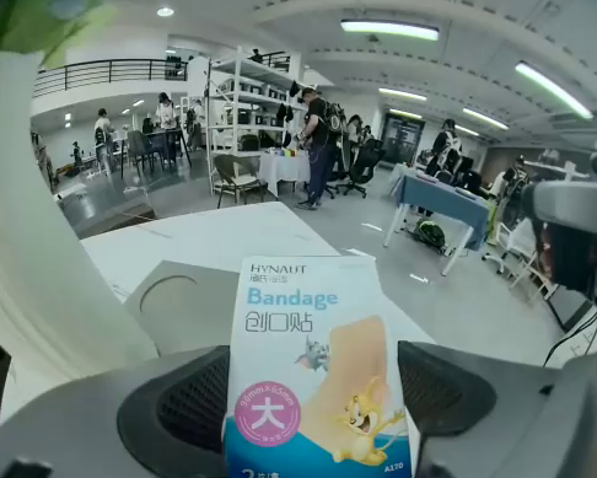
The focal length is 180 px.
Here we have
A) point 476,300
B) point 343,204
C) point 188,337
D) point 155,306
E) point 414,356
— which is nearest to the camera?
point 414,356

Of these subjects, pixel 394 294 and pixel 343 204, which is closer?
pixel 394 294

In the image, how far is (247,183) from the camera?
2.159 metres

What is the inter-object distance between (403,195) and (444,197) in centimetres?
36.9

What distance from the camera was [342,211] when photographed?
8.800 ft

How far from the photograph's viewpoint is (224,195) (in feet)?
9.033

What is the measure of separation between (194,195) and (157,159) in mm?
1602

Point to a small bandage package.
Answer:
[313,382]

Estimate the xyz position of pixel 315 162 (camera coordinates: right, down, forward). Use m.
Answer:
(0.203, -0.996, 2.342)

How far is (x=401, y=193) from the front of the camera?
61.80 inches

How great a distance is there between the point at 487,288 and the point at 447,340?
1.180m

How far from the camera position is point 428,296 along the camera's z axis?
1309 mm

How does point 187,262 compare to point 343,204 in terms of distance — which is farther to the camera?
point 343,204

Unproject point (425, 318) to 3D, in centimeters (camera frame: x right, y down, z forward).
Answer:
(94.6, 58.4, 110.9)

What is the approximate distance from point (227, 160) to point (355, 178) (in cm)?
217.3

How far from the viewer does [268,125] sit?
9.466 feet

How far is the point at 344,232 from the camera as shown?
214.5 centimetres

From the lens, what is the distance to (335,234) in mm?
2093
